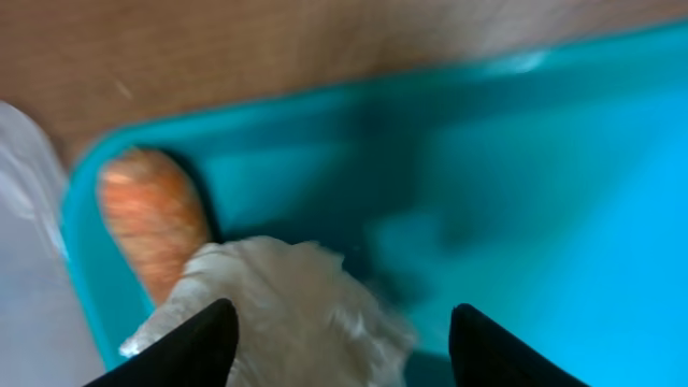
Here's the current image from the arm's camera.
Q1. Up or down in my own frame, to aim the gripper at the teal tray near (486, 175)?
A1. Up.

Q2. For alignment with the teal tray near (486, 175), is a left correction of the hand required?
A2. Nope.

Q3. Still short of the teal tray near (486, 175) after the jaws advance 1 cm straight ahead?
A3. Yep.

